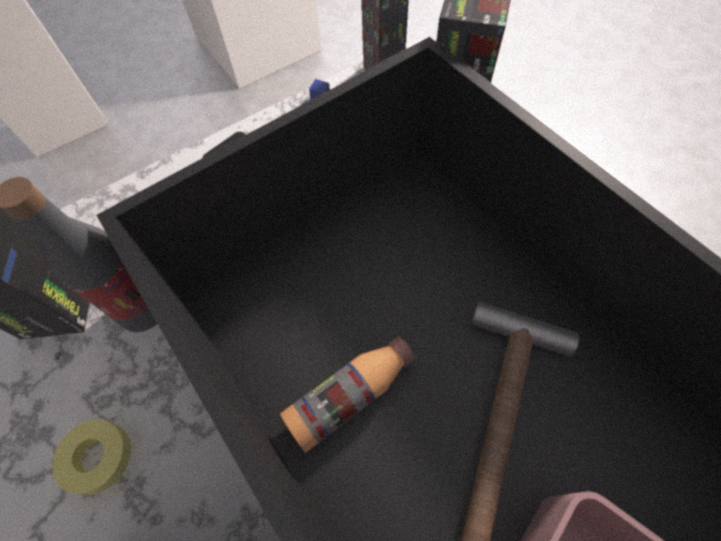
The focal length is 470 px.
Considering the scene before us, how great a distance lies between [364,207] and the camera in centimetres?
62.5

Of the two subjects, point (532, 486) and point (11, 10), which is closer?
point (532, 486)

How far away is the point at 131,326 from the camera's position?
0.54 m

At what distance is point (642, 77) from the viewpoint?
1834mm

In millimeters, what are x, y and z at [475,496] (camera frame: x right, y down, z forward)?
(108, 212, 440)

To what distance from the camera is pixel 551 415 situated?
49.2cm

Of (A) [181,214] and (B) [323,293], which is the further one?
(B) [323,293]

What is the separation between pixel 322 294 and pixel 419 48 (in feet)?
0.99

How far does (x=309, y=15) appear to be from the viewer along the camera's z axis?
181.1 cm

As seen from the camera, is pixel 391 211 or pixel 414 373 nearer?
pixel 414 373

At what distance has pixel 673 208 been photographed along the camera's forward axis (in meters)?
1.54

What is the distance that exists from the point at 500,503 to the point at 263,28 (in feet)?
5.84

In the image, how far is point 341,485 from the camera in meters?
0.47

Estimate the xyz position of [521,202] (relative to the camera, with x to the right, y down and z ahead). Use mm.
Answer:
(185, -78, 539)

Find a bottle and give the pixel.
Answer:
(345, 393)

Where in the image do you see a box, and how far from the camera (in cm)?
(383, 22), 59.6 cm

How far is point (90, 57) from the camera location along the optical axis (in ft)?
6.55

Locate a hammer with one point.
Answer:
(505,410)

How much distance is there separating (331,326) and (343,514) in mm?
194

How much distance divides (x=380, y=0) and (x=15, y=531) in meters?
0.70
